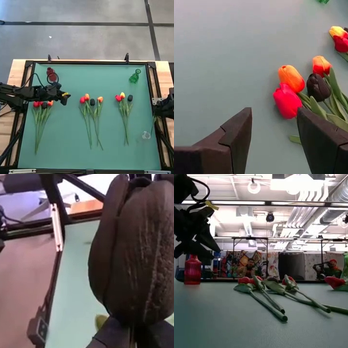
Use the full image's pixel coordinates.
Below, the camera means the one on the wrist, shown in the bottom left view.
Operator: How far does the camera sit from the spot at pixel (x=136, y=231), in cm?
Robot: About 8.2 cm
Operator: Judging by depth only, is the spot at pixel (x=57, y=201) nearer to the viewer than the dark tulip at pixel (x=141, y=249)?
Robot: No
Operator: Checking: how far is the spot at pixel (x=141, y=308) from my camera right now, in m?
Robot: About 0.085 m
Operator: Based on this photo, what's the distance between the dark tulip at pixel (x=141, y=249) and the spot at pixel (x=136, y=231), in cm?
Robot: About 0.6 cm
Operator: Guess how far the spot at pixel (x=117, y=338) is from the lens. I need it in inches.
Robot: About 2.9 in
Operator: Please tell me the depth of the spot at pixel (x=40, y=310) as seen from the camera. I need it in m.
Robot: About 0.635 m
